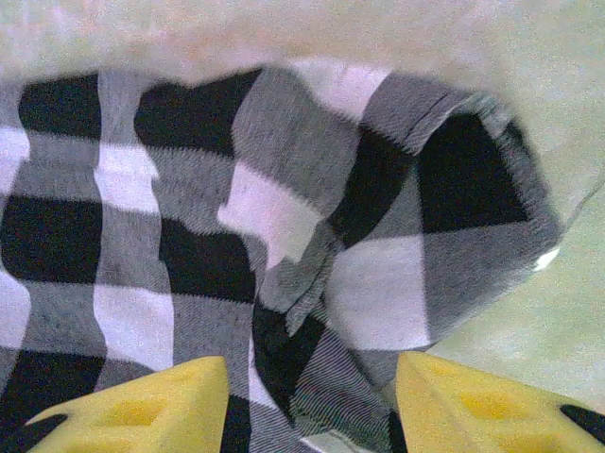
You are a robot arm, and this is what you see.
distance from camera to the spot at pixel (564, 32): 11.0 centimeters
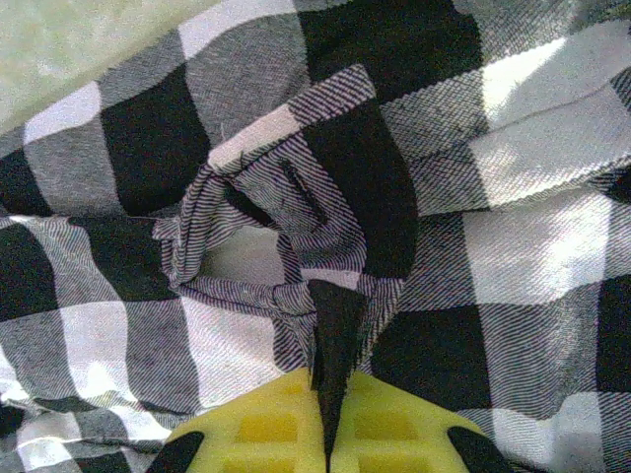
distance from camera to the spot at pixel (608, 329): 11.0 centimeters
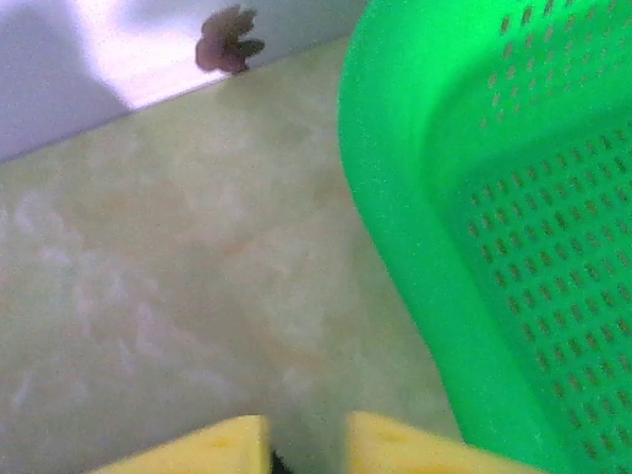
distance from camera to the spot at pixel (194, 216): 22.1 centimeters
